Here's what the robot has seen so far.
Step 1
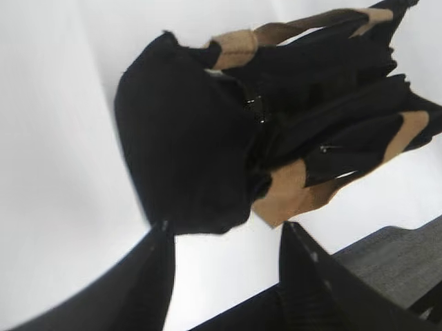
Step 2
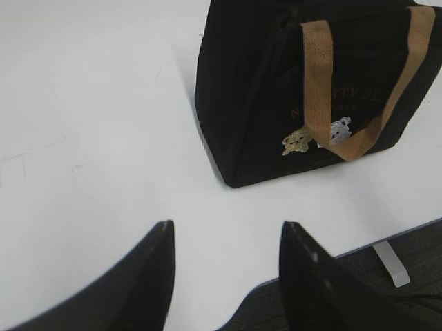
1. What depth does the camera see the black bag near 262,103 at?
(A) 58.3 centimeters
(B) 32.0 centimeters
B
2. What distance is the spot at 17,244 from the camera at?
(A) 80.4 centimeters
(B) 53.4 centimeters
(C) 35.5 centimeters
C
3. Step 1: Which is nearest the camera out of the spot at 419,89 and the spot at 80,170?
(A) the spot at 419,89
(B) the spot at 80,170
B
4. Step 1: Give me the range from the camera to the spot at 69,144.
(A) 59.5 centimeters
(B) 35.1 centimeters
B
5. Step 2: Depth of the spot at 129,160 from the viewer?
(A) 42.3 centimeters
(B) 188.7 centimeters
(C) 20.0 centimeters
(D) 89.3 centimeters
A
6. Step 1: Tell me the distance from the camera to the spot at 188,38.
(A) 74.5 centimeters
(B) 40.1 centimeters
B
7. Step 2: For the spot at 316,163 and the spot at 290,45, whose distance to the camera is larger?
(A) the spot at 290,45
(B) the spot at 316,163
B
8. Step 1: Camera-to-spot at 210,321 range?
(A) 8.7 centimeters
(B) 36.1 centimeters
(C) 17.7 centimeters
B
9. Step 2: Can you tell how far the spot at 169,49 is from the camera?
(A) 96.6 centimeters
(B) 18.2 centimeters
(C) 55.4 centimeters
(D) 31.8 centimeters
C
